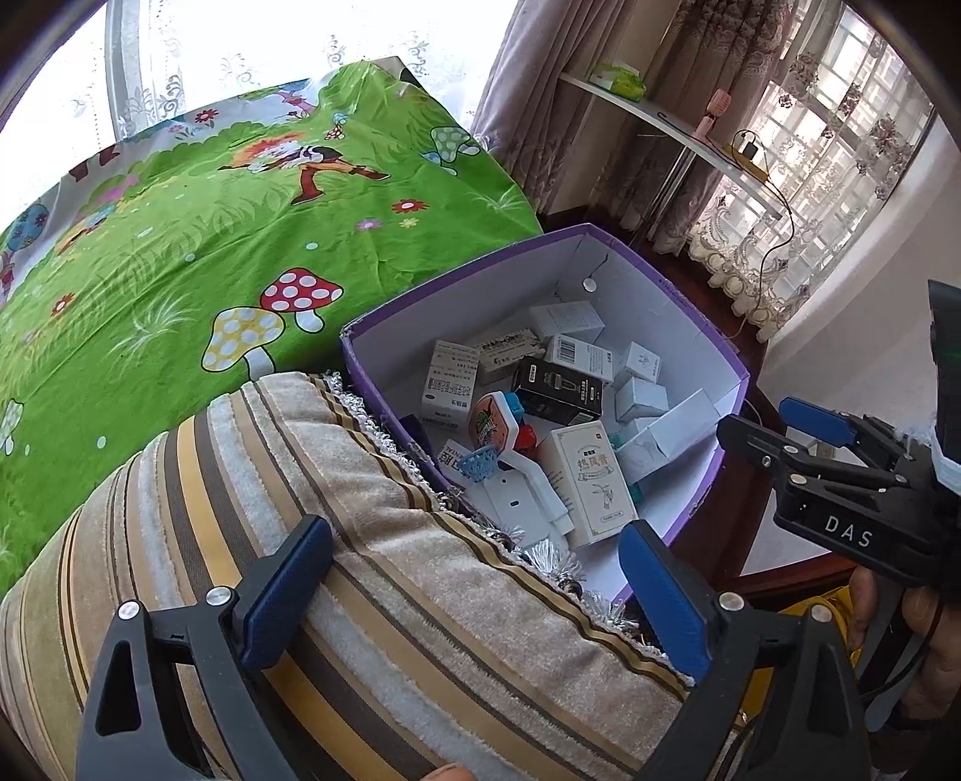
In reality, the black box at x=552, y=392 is 5.2cm wide.
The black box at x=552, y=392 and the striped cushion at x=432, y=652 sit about 27.2cm from each other.
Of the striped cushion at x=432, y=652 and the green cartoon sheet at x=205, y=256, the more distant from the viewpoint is the green cartoon sheet.
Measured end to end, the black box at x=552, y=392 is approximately 8.6cm.
